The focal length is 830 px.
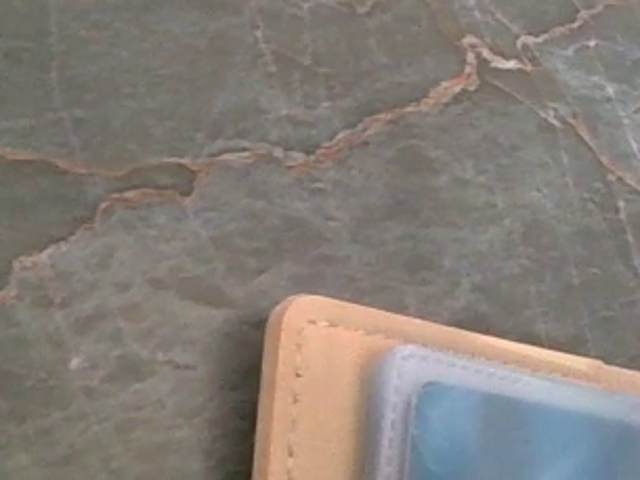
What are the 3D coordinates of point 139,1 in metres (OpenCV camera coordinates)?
(-0.023, -0.030, 0.108)

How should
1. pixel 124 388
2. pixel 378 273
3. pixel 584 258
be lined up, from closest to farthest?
pixel 124 388 → pixel 378 273 → pixel 584 258

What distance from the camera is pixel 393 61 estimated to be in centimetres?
12.5

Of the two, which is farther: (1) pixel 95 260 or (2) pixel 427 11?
(2) pixel 427 11

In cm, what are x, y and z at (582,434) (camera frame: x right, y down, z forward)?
(3.7, 2.8, 11.4)

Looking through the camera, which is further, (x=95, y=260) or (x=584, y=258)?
(x=584, y=258)

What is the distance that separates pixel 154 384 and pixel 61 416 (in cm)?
1.1

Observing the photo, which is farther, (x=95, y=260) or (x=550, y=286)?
(x=550, y=286)

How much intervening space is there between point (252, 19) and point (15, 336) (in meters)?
0.053

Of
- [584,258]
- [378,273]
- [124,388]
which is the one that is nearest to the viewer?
[124,388]

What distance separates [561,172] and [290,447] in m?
0.070

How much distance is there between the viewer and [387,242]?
0.117m

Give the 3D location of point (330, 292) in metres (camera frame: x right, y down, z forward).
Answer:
(0.002, 0.007, 0.111)

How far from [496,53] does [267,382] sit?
0.231ft

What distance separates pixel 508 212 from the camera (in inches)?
5.10

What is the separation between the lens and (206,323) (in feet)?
0.333

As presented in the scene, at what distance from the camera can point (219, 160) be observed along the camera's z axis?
0.353 feet

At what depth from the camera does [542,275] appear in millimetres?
130

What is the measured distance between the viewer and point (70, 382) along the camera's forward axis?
9.2 cm

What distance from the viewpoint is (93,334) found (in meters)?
0.095

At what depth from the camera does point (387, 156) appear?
121 mm

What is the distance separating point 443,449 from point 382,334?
17mm

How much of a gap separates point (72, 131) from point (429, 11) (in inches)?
2.39
